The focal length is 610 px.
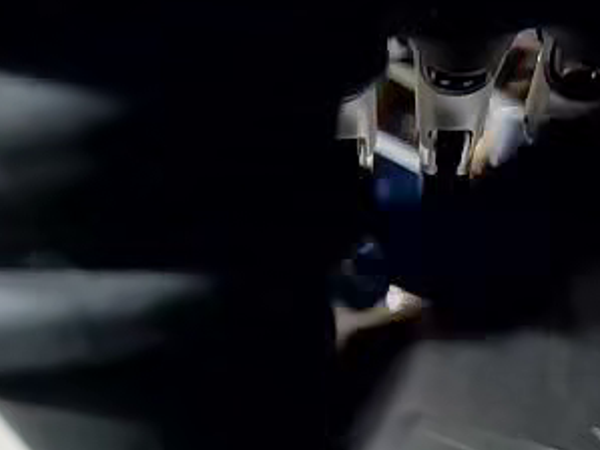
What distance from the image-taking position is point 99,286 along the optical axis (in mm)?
56

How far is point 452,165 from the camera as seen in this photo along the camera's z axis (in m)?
0.148

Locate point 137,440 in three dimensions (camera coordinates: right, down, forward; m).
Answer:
(-0.016, 0.021, 0.061)

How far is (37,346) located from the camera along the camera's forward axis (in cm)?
5.7

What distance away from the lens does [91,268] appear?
5.6 centimetres

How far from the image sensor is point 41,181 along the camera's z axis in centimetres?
5.2

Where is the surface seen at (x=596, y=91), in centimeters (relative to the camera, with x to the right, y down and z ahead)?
(5.4, -2.4, 10.8)

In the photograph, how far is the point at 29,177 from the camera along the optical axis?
2.06 inches

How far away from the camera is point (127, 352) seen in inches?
2.24

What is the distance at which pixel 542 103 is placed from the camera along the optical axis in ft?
0.411

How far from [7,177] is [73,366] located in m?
0.017

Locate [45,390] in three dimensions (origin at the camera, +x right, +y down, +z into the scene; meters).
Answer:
(-0.024, 0.016, 0.059)

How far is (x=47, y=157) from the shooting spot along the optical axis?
0.052 m
